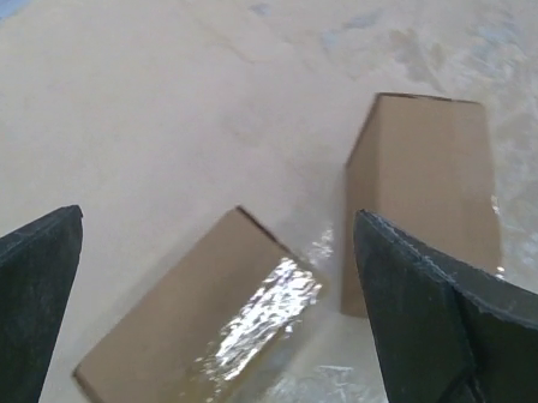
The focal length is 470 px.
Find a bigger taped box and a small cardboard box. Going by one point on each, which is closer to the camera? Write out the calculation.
Bigger taped box: pixel (175, 358), depth ≈ 21.3 cm
Small cardboard box: pixel (420, 168), depth ≈ 24.9 cm
Depths: 21.3 < 24.9
Answer: bigger taped box
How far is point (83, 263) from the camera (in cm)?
33.7
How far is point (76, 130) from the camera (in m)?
0.39
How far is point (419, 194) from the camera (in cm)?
24.2
